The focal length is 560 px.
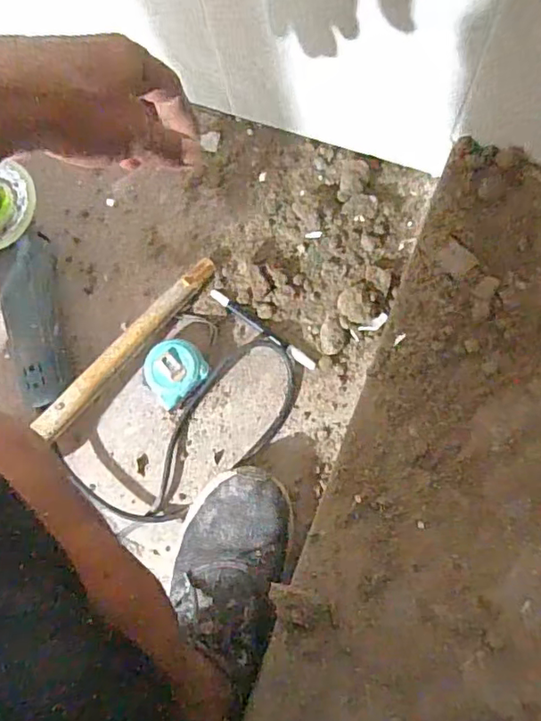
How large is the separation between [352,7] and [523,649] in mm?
555

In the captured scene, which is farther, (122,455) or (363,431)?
(122,455)

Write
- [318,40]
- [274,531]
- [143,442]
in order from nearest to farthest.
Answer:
[318,40]
[274,531]
[143,442]

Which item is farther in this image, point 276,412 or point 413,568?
point 276,412

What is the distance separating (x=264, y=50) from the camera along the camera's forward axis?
52.7cm

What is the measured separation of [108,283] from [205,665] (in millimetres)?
420

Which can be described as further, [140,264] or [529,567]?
[140,264]

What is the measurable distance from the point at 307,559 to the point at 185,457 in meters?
0.18

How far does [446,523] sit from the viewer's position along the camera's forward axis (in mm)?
500

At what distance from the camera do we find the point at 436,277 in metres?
0.53

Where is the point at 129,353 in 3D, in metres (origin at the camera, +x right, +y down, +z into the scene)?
(-0.156, -0.008, 0.617)

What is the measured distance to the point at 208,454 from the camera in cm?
62.2

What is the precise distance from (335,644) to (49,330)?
0.43m

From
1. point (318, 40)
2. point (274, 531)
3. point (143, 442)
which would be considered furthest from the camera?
point (143, 442)

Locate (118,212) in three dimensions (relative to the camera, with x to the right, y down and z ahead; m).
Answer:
(-0.185, -0.179, 0.674)

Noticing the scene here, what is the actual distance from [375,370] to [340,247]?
0.17 metres

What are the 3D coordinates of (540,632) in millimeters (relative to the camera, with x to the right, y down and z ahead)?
(232, 233, 485)

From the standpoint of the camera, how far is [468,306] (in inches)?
20.45

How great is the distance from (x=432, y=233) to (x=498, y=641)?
370 millimetres

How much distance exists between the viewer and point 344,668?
494mm

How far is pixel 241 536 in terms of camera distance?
56.3cm

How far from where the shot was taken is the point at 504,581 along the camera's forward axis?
19.49 inches

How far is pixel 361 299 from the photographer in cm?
60.1
